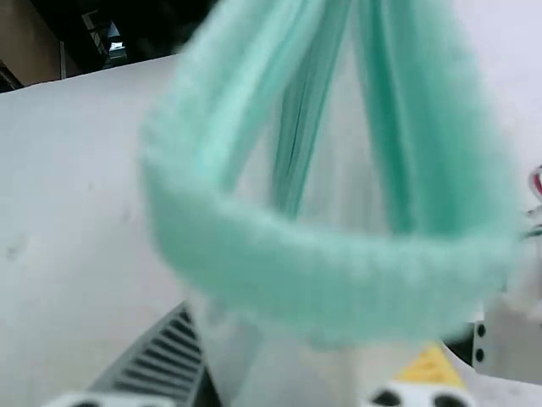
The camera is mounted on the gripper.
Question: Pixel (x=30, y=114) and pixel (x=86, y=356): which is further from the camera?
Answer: pixel (x=30, y=114)

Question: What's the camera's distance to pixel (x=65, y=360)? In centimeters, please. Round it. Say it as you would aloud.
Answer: twenty-three centimetres

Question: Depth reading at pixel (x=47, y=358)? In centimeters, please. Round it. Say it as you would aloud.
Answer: twenty-three centimetres

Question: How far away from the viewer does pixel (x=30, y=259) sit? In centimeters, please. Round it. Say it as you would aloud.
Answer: twenty-seven centimetres

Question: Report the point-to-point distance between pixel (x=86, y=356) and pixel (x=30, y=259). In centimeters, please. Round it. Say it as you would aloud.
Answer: nine centimetres

